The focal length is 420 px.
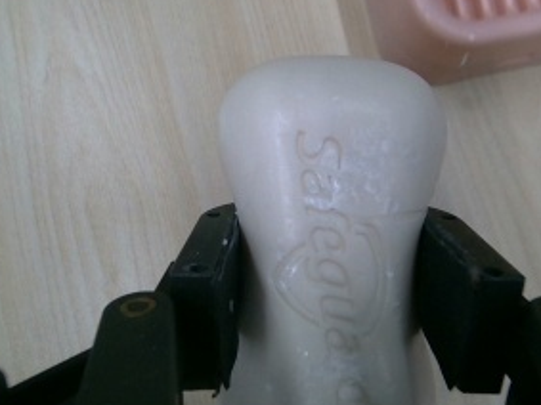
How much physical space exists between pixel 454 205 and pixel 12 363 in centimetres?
17.1

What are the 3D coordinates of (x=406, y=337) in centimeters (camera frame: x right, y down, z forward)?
(2.4, 2.4, 7.3)

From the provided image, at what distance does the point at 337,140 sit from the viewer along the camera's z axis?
68mm

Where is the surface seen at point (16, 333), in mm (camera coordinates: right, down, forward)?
(-90, 47, 150)

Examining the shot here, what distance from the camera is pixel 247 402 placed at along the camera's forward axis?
0.251 feet

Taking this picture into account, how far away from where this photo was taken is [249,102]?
73 mm

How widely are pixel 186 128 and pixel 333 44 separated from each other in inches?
2.51

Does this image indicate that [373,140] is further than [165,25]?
No

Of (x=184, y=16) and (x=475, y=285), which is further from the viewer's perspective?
(x=184, y=16)

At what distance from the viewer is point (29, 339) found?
0.492 ft

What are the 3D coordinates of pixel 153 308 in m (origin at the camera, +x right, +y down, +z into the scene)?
(-0.018, 0.017, 0.065)

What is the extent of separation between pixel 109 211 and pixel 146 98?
4.3 cm

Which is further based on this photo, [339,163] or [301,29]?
[301,29]

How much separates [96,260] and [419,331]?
116 mm

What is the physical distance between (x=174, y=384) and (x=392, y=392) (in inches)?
1.53

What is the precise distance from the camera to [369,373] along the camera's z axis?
6.9 cm

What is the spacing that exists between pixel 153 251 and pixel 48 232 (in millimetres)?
38

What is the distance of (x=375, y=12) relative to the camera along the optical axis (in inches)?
5.89

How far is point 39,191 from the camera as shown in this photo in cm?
15.2

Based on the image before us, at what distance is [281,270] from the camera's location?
70 mm

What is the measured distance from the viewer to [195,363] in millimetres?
72
